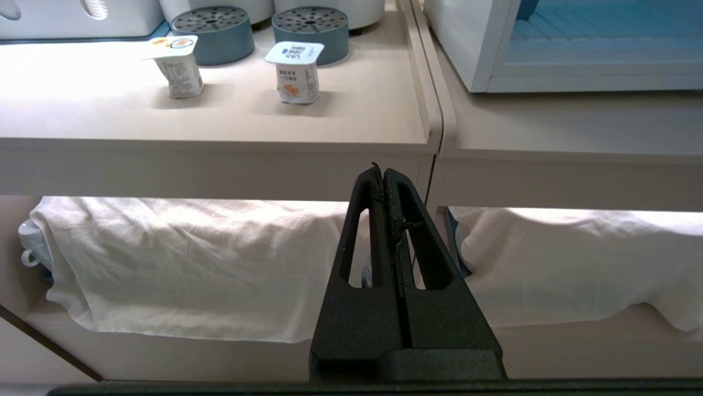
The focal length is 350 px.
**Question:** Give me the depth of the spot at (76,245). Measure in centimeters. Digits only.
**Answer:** 75.5

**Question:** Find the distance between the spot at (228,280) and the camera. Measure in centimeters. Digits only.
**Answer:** 76.1

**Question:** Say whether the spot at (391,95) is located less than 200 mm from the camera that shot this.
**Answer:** No

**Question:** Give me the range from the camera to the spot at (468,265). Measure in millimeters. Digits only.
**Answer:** 801

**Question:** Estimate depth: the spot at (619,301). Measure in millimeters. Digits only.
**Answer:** 779

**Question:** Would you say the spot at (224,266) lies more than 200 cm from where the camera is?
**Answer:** No

